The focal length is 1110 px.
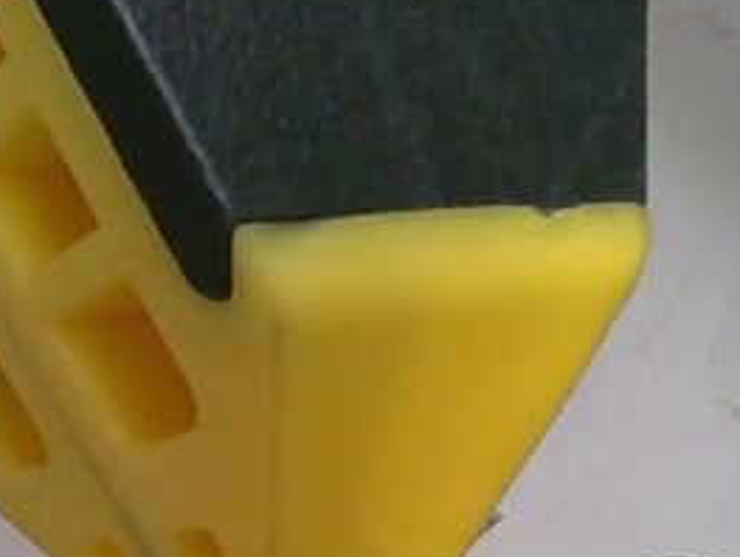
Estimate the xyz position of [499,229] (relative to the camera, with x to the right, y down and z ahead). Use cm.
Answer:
(0.7, -0.3, 6.8)

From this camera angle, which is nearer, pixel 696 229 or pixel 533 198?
pixel 533 198

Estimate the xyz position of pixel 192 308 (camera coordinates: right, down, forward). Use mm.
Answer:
(-10, 2, 61)

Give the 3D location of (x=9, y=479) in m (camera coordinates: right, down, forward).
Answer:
(-0.029, 0.016, 0.084)

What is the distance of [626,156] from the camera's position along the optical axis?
7.8cm

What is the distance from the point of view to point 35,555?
0.39m

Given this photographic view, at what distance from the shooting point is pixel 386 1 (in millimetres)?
66

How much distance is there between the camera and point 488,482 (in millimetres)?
75

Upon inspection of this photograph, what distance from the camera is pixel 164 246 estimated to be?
0.06m

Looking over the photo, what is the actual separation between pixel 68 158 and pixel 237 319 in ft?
0.04

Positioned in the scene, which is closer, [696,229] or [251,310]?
[251,310]

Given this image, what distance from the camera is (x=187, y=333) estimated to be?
0.06 meters

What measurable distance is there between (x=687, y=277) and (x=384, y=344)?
0.39 metres

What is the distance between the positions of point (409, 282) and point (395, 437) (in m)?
0.01

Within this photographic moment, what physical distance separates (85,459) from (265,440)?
20 mm

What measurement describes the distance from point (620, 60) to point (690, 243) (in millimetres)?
381

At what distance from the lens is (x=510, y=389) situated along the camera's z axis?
0.235 feet

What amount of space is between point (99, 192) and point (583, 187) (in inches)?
1.23

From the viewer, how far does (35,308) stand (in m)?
0.07

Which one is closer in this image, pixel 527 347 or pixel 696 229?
pixel 527 347

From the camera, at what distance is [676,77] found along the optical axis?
19.83 inches
